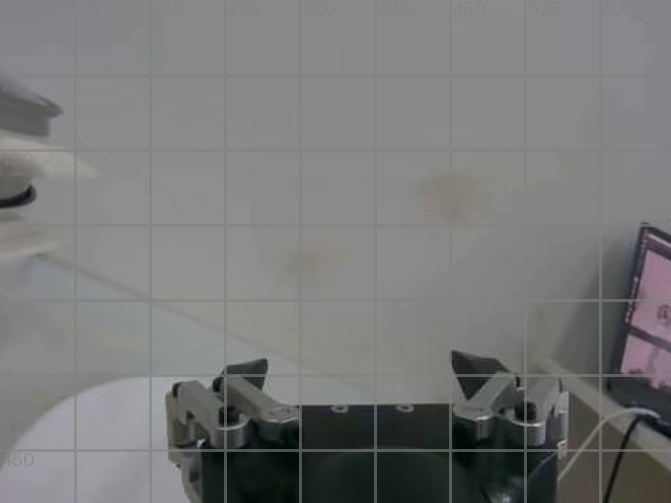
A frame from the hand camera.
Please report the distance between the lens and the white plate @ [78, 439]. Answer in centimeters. around 31.7 cm
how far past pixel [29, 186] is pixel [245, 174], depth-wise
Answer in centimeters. around 29.3 cm
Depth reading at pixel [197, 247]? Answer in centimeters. around 64.2 cm
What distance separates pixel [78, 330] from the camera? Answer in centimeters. around 49.3 cm
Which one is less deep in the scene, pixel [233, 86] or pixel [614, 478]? pixel [614, 478]
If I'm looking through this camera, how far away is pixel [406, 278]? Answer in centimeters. around 67.2 cm
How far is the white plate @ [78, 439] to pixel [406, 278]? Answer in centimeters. around 46.7 cm
